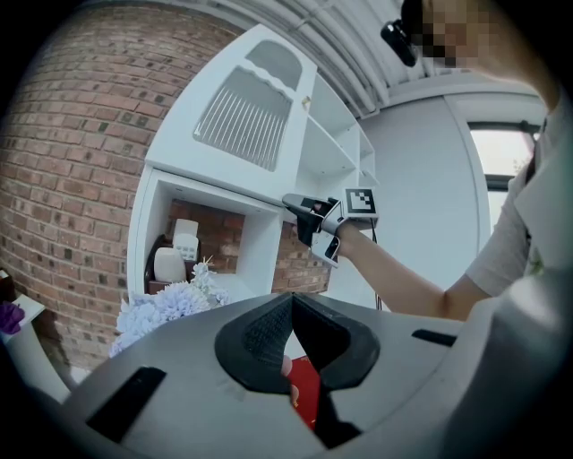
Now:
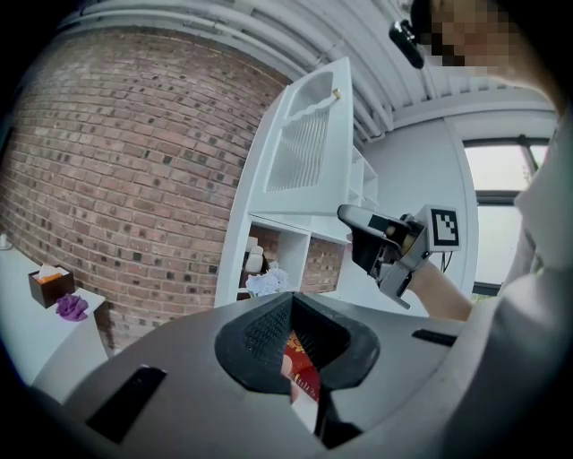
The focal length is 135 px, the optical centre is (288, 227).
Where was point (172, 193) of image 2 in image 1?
[102, 167]
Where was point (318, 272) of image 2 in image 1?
[304, 269]
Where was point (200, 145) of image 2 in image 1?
[142, 105]
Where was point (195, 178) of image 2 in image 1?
[130, 145]
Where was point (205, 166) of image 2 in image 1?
[144, 129]
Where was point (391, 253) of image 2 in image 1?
moved
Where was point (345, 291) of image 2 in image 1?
[338, 292]
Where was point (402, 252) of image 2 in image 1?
moved
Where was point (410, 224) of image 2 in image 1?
moved
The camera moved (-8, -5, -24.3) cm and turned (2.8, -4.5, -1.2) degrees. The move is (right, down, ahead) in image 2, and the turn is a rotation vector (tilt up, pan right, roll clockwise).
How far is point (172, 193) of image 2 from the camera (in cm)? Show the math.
In image 1: (102, 167)
Lens distortion: too large to triangulate
Estimated depth ≈ 50.3 cm
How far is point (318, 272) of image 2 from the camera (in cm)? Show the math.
In image 1: (304, 269)
Lens distortion: small
With the camera's turn undone = (304, 269) rotated by (-2.8, 4.5, 1.2) degrees = (314, 277)
Disparity in y = 277 − 272 = 5 px, too small to triangulate
Estimated depth ≈ 104.9 cm
